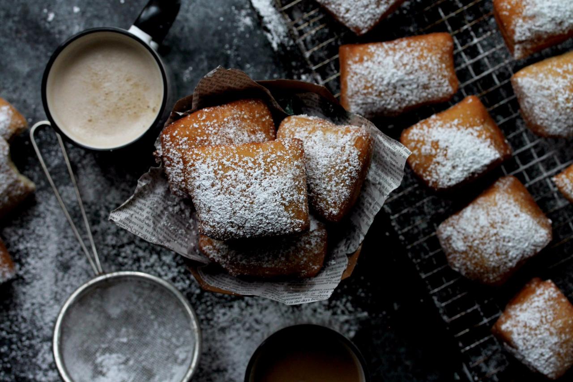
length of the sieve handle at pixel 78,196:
12.0 centimeters.
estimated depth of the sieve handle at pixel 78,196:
63.2 centimeters.
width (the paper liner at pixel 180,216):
19.4 centimeters.
